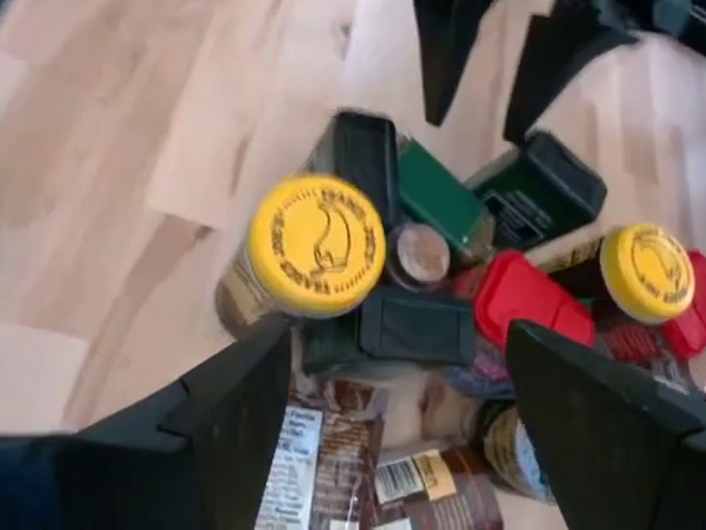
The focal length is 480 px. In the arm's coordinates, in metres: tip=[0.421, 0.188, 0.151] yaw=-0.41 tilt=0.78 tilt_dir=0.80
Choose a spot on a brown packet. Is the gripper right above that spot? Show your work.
Brown packet: pixel (330, 464)
Going straight down, the gripper lands at: (278, 398)
Error right in the picture ~ 0.026 m
Error up in the picture ~ -0.031 m
Picture right, in the arm's axes = (cos(yaw), sin(yaw)) = (cos(-0.41), sin(-0.41)) = (0.917, -0.399)
Picture up, in the arm's axes = (-sin(yaw), cos(yaw)) = (0.399, 0.917)
Move = error right * picture right + error up * picture up = 0.026 * (0.917, -0.399) + (-0.031) * (0.399, 0.917) = (0.011, -0.039) m
Target = tip + move = (0.421, 0.188) + (0.011, -0.039) = (0.432, 0.149) m
Distance to move = sqrt(0.011**2 + (-0.039)**2) = 0.041 m
Lined up (within 0.02 m)? 0.041 >= 0.02, so no
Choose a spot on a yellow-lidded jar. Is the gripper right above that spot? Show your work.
Yellow-lidded jar: pixel (318, 246)
Going straight down, the gripper lands at: (278, 398)
Error right in the picture ~ -0.009 m (measured parallel to the ground, though from here the point appears right of the landing spot)
Error up in the picture ~ 0.042 m
Picture right, in the arm's axes = (cos(yaw), sin(yaw)) = (cos(-0.41), sin(-0.41)) = (0.917, -0.399)
Picture up, in the arm's axes = (-sin(yaw), cos(yaw)) = (0.399, 0.917)
Move = error right * picture right + error up * picture up = -0.009 * (0.917, -0.399) + 0.042 * (0.399, 0.917) = (0.009, 0.042) m
Target = tip + move = (0.421, 0.188) + (0.009, 0.042) = (0.430, 0.230) m
Distance to move = sqrt(0.009**2 + 0.042**2) = 0.043 m
Lined up (within 0.02 m)? 0.043 >= 0.02, so no
